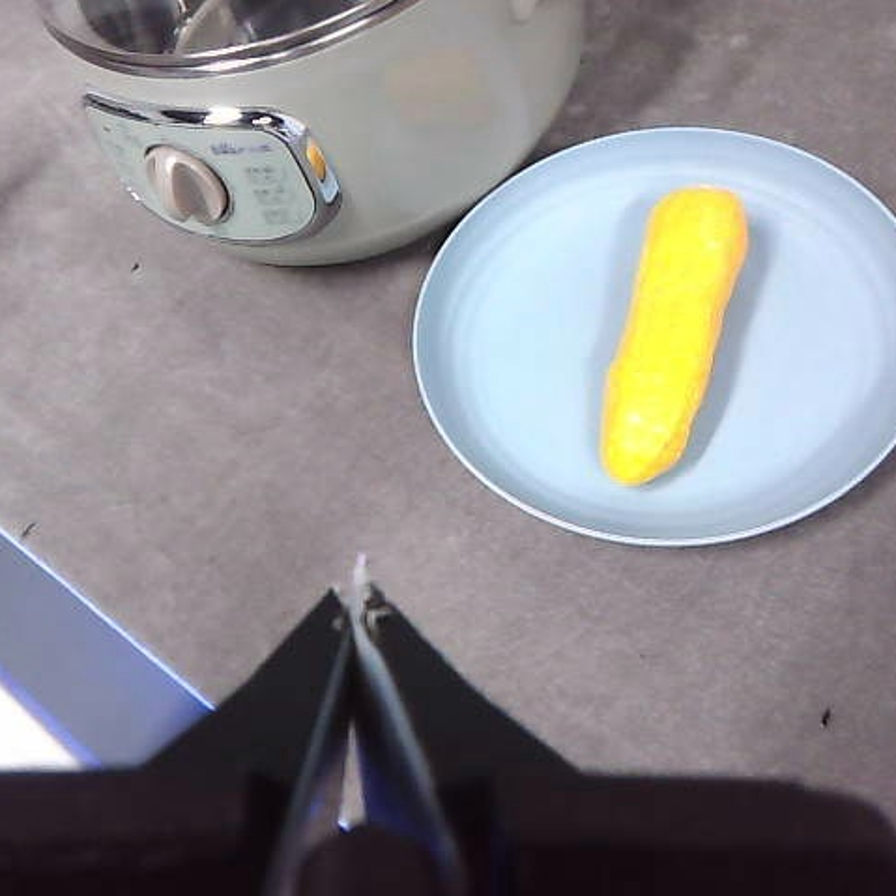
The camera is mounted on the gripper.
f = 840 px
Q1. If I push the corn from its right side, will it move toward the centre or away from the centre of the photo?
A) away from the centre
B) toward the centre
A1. B

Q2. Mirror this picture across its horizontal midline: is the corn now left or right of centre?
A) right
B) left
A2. A

